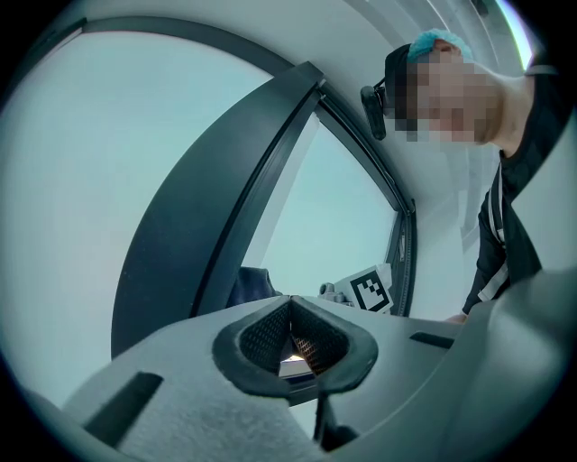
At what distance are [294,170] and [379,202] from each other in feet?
1.630

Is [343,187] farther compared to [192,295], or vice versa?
[343,187]

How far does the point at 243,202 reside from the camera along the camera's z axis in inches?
6.61

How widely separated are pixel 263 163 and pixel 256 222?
0.289 feet

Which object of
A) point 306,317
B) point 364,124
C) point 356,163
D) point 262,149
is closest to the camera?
point 306,317

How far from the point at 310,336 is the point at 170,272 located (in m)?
0.136

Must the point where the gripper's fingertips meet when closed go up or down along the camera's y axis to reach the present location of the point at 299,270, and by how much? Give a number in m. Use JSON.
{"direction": "down", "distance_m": 0.075}

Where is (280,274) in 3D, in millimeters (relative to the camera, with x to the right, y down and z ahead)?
(-21, 133, 387)

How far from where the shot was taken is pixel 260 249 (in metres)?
0.354

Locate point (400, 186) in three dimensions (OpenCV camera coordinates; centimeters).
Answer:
(54.4, -20.8, 53.3)

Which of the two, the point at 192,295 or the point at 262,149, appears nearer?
the point at 192,295

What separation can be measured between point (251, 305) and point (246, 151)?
176 millimetres

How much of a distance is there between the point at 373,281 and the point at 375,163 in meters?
0.507

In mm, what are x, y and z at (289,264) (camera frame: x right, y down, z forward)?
(5, 107, 399)

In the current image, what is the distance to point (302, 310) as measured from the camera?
0.086 meters

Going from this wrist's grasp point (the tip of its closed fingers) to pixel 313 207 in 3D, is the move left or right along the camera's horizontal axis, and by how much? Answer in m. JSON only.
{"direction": "right", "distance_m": 0.073}

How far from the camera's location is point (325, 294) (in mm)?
207

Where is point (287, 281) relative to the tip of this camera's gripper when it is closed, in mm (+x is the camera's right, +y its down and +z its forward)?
(-11, 107, 287)

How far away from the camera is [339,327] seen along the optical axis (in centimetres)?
6.1

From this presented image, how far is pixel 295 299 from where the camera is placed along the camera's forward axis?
97mm

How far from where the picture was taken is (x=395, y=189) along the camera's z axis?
535mm

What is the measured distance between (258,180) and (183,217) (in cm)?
10.7

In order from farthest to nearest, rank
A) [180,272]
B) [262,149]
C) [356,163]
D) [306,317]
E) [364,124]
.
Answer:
[356,163] → [364,124] → [262,149] → [180,272] → [306,317]

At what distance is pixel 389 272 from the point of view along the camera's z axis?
624 millimetres

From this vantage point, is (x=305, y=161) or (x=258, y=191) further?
(x=305, y=161)

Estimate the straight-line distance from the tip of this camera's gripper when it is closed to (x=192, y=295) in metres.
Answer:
0.107

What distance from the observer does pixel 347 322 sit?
0.064m
